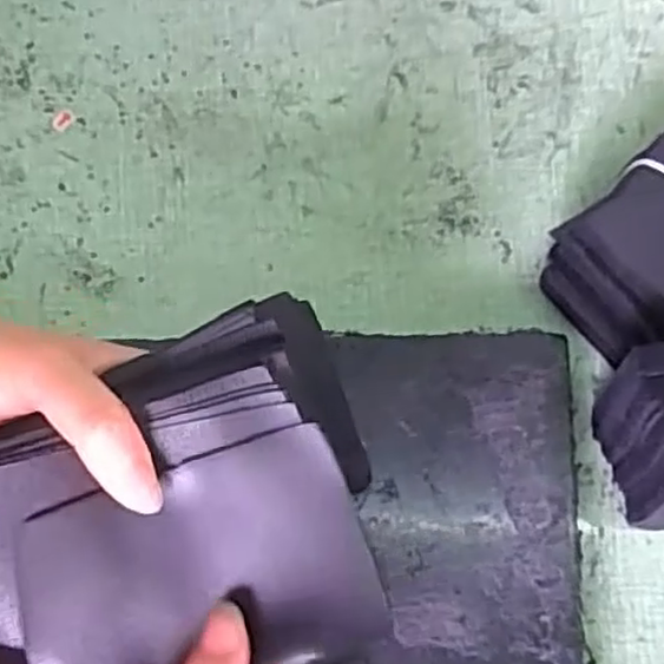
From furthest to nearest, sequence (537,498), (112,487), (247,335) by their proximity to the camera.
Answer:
(537,498)
(247,335)
(112,487)

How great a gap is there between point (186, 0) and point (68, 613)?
0.31 metres

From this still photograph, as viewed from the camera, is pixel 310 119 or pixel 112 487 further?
pixel 310 119

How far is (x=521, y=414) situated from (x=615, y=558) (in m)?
0.08

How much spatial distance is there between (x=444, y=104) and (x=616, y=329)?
0.14m

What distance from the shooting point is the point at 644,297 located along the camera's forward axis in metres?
0.35

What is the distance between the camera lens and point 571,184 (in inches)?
16.22

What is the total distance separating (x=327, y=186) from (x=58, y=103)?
0.14 metres

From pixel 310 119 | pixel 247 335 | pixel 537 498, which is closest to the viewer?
pixel 247 335

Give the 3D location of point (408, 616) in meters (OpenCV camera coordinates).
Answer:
(0.031, 0.117, 0.324)

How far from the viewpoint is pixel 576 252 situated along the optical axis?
1.178 ft

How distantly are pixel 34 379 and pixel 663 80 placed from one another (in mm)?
344

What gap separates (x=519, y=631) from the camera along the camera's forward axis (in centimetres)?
32.6

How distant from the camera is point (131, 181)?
39.2cm

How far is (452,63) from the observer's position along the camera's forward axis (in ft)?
1.39

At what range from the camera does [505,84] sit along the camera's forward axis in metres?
0.42

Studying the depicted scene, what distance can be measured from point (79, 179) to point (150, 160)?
35mm

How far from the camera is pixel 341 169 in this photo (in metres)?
0.40

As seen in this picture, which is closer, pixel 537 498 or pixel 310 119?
pixel 537 498

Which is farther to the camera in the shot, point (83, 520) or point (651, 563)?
point (651, 563)

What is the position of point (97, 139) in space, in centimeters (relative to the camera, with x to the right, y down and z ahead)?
(-11.6, -9.2, 39.8)

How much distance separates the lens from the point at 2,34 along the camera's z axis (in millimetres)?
408

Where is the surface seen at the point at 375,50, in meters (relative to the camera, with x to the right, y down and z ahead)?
(0.019, -0.136, 0.423)
